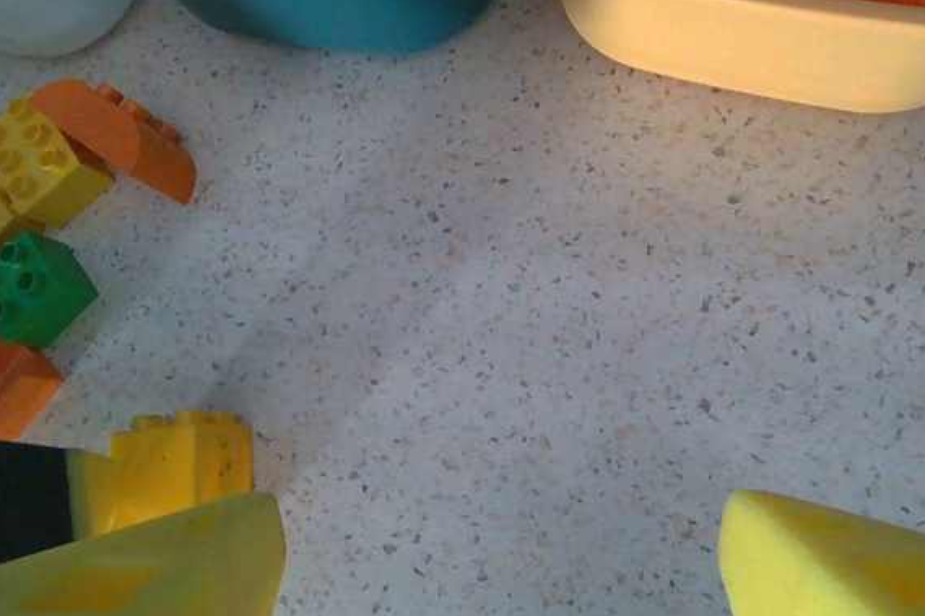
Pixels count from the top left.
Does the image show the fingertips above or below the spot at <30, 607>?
Above

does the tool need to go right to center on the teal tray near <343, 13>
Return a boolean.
False

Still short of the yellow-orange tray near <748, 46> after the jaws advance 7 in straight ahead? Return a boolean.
False

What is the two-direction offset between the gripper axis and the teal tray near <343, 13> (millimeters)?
left: 50 / up: 61

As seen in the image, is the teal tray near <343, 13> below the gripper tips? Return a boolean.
False

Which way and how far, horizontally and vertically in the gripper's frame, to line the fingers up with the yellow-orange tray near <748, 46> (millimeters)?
right: 69 / up: 55

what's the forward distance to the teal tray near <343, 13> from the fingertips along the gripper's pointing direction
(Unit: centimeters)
15.8

